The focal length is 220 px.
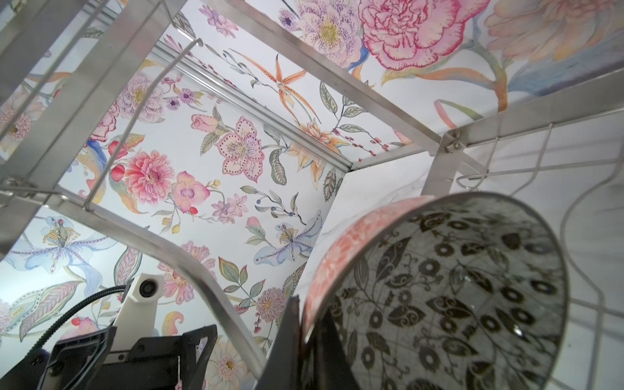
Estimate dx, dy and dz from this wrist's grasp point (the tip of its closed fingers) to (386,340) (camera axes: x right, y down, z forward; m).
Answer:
(0.042, 0.025, 0.019)

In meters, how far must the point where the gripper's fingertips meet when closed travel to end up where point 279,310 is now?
0.628

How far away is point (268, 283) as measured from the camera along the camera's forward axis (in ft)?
2.107

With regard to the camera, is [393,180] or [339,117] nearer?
[393,180]

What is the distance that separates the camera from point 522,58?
0.225m

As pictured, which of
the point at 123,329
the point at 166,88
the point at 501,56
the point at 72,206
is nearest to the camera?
the point at 72,206

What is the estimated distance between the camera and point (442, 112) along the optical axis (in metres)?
0.338

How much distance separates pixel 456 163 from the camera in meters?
0.212

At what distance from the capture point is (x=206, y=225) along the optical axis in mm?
608

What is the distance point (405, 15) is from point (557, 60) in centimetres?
15.3

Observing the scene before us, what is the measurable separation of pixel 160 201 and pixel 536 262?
688mm

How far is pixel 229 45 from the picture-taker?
0.452m

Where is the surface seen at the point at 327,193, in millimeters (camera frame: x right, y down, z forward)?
(70, 18, 692)

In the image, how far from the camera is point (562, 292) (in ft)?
0.299

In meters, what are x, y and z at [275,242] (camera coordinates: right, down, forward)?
(-0.088, 0.154, 0.651)

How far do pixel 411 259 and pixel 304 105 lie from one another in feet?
1.514

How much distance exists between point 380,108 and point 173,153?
22.54 inches

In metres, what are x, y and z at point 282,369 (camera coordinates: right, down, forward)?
(-0.006, 0.046, 0.059)

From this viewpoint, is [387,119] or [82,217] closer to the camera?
[82,217]

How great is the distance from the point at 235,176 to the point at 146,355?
1.436ft

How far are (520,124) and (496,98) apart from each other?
4.96 inches

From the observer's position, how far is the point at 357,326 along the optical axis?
11.1cm

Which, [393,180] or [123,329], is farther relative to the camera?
[393,180]

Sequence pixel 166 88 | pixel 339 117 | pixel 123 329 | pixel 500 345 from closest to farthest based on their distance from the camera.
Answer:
pixel 500 345 → pixel 123 329 → pixel 339 117 → pixel 166 88

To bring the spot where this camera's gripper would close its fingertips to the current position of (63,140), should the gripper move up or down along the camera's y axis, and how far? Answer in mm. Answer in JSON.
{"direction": "up", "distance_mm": 78}

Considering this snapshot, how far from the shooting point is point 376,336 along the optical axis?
0.373ft

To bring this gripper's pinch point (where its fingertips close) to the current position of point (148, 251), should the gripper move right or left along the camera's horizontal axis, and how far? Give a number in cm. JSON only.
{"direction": "left", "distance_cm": 11.5}
